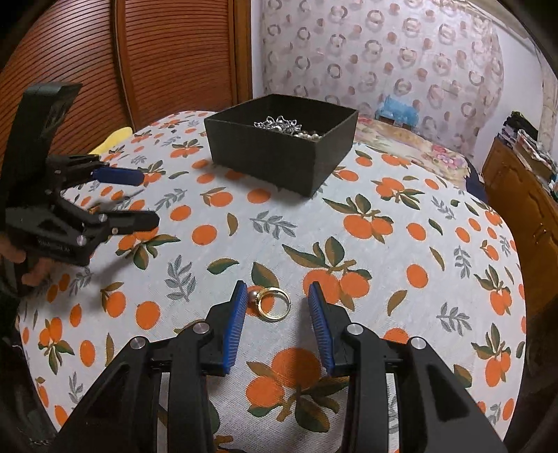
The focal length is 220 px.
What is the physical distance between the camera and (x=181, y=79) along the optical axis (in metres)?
0.766

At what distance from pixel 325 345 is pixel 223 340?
40 millimetres

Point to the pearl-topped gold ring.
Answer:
(272, 302)

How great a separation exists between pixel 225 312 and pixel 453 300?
16.3cm

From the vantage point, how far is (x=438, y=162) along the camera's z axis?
2.813 ft

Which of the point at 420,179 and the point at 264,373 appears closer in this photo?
the point at 264,373

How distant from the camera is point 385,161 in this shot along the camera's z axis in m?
0.237

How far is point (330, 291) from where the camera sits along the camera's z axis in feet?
0.435

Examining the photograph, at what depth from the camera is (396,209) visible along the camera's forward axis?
0.596 ft

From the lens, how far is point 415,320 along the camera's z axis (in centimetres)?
11.4

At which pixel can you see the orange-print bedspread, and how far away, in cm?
(400, 244), 15.6 cm

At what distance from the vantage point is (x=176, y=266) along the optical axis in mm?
145

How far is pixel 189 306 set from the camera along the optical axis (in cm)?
12.5

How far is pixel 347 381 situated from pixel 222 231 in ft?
0.451

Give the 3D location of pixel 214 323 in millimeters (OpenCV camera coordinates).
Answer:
(-25, 35, 78)

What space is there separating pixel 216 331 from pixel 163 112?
1.075 m

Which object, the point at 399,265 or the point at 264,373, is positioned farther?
the point at 399,265

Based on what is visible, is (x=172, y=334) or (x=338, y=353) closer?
(x=338, y=353)

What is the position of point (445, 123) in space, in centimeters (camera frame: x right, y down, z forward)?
(146.2, -97.0, 124.8)
